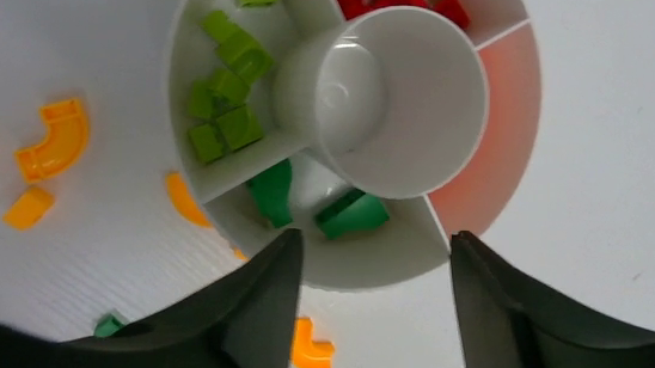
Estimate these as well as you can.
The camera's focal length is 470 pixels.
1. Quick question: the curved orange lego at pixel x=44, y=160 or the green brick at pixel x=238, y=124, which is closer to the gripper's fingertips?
the green brick
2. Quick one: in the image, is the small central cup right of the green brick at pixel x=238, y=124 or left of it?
right
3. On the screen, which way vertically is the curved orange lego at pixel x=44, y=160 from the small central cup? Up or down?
down
